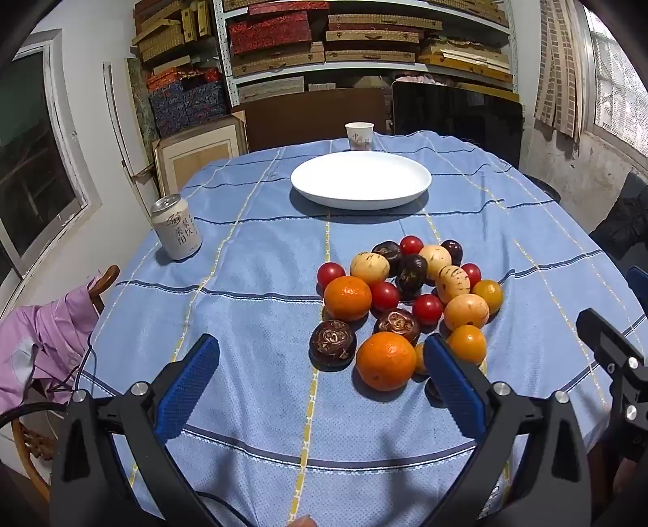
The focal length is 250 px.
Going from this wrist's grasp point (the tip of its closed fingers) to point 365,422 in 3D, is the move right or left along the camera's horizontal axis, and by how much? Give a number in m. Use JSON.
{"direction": "right", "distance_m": 0.035}

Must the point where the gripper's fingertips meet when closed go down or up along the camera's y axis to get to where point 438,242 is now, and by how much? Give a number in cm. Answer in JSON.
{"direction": "up", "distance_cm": 6.9}

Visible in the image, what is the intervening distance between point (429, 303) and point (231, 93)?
154.9 centimetres

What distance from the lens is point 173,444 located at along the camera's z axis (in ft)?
0.48

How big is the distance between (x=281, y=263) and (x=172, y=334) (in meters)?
0.16

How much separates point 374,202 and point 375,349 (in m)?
0.23

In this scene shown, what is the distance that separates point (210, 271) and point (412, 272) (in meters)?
0.25

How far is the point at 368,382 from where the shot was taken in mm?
173

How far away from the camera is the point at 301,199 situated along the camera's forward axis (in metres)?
0.44

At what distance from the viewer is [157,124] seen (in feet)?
4.02

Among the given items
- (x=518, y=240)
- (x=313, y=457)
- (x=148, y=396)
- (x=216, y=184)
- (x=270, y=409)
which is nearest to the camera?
(x=148, y=396)

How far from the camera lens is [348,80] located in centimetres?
118.0

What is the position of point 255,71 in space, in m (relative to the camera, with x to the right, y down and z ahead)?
(-0.368, -1.108, 1.057)

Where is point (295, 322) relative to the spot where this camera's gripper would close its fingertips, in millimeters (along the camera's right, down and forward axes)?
(-25, 20, 115)

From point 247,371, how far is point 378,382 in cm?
11.6

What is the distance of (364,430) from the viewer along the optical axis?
15.8cm

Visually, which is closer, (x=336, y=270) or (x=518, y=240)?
(x=336, y=270)

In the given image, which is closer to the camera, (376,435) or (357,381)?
(376,435)

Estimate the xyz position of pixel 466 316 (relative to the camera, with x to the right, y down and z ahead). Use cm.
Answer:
(12.8, 4.3, 18.8)

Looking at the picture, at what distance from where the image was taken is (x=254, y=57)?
98.9 centimetres

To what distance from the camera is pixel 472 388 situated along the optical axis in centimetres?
6.6

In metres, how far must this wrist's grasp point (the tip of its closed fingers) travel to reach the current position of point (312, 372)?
0.09

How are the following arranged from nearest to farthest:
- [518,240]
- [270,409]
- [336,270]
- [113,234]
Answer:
1. [270,409]
2. [336,270]
3. [518,240]
4. [113,234]

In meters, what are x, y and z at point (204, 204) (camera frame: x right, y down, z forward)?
(-0.241, -0.132, 0.468)

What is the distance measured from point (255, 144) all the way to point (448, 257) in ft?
4.54

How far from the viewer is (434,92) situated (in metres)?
1.05

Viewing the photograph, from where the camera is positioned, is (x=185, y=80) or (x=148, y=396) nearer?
(x=148, y=396)
